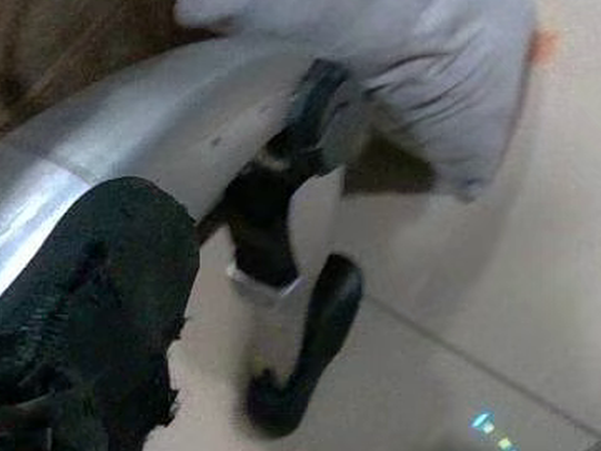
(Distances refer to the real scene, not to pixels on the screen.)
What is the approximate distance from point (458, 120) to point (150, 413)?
54.1cm

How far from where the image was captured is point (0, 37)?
438 mm

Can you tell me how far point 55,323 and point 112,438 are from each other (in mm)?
15

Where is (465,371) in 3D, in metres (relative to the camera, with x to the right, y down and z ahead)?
(0.155, 0.137, 0.643)

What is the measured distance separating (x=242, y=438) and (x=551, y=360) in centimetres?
30.4

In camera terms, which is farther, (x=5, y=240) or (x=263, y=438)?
(x=263, y=438)

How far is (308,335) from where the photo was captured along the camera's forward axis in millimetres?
667

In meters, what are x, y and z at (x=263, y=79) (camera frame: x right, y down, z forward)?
(-0.022, -0.088, 0.404)

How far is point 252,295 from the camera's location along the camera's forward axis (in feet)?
1.92

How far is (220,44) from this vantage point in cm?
40.9

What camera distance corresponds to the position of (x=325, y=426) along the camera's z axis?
2.224ft

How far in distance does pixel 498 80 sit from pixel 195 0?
29.9 centimetres

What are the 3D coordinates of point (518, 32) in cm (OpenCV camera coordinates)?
(20.6, -18.2, 61.3)

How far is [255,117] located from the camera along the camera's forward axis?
39.9cm

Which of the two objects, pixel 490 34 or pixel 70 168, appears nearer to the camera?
pixel 70 168

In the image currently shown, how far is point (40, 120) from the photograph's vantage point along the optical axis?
0.34m

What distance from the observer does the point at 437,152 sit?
62.3 centimetres

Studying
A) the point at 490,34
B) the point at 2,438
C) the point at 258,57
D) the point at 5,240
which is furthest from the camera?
the point at 490,34

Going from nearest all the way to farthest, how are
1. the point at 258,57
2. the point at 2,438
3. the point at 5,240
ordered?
the point at 2,438 < the point at 5,240 < the point at 258,57

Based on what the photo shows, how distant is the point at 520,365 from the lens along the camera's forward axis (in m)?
0.63

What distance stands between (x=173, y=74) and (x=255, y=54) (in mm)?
59

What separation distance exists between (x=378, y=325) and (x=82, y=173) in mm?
422

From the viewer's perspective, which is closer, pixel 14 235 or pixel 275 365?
pixel 14 235
